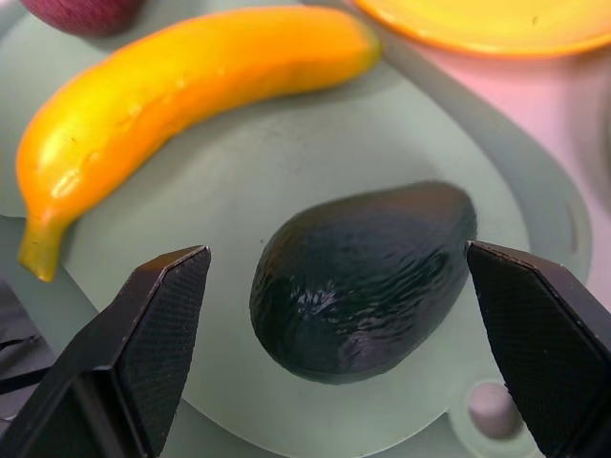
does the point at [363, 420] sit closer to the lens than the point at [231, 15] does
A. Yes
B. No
A
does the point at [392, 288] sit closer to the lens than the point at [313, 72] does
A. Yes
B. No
A
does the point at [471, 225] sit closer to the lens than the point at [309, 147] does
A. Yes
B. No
A
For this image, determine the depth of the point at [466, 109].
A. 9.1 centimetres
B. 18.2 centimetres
B
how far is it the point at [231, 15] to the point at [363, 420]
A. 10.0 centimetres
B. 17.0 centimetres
B
